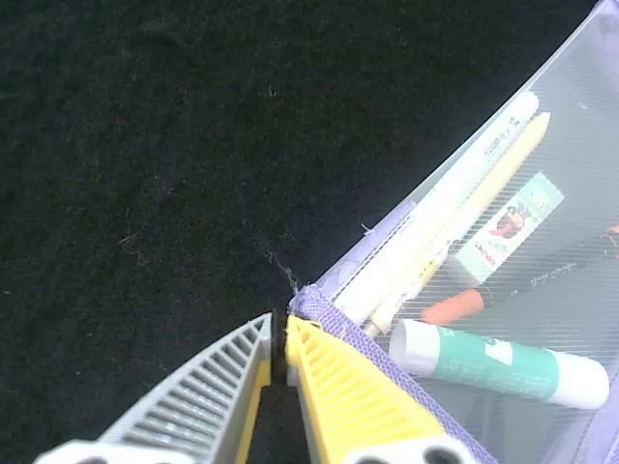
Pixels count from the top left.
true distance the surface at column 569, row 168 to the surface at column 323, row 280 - 14 cm
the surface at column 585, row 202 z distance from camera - 22 cm
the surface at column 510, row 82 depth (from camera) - 23 cm
